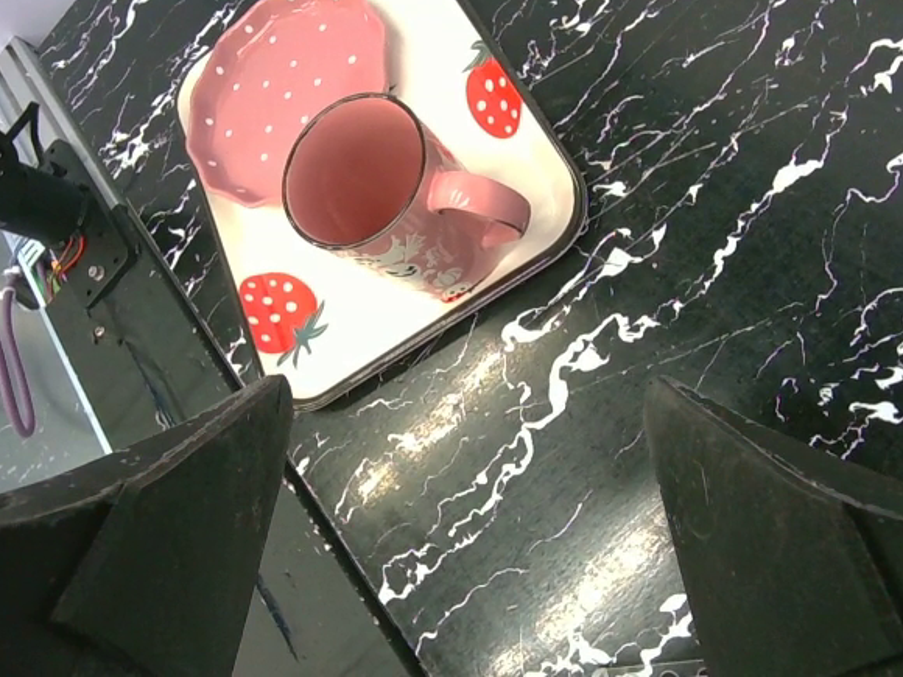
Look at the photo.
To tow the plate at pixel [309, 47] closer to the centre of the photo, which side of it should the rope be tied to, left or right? Right.
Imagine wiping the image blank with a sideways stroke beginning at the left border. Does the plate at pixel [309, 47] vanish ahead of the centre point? Yes.
